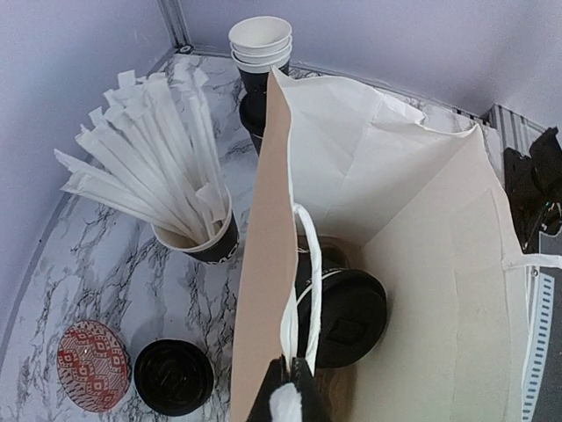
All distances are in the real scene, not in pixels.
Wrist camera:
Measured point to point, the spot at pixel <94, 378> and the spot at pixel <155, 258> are 19.7 centimetres apart.
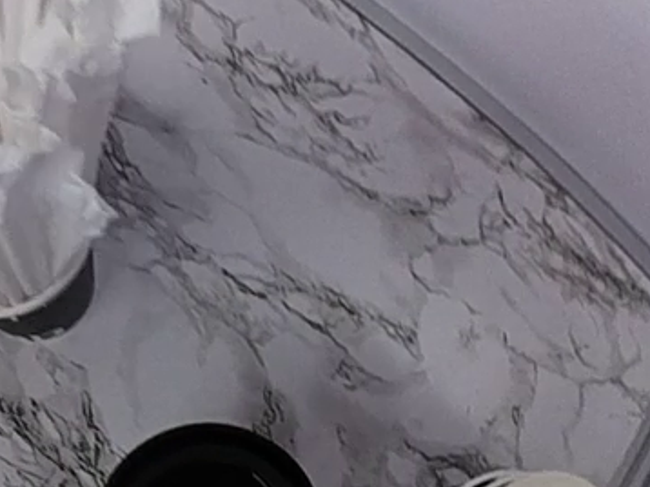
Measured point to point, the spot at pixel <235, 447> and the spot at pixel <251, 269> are 16.1 centimetres apart.
